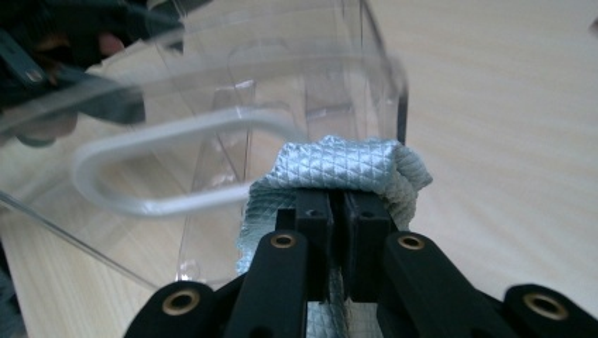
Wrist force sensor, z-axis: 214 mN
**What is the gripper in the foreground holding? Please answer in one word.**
Cloth

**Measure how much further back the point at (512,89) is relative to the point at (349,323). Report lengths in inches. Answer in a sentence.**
The camera's distance to the point at (512,89) is greater than its distance to the point at (349,323) by 7.2 inches.

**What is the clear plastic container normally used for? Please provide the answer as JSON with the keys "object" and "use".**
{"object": "clear plastic container", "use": "storing or holding items"}

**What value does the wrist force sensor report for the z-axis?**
214 mN

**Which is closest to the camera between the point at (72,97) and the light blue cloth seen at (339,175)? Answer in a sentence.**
Comparing the point at (72,97) with the light blue cloth seen at (339,175), the nearer to the camera is the light blue cloth seen at (339,175).

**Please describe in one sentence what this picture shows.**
A black robotic gripper grasps a light blue textured cloth beside a clear plastic container with a white loop, on a pale wood-grain surface, with another dark gripper partly visible at the upper left.

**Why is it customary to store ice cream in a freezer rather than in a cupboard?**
Ice cream would melt at the room temperature of a cupboard.

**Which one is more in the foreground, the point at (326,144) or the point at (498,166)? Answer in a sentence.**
Checking the point at (326,144) against the point at (498,166), the one with less depth is the point at (326,144).

